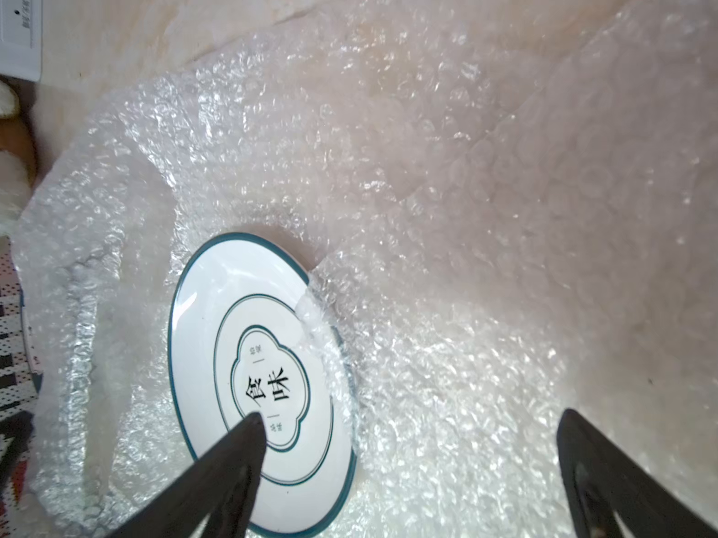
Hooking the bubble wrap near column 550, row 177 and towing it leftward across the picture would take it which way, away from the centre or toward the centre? Toward the centre
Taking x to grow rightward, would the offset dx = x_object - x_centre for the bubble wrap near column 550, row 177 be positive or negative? Positive
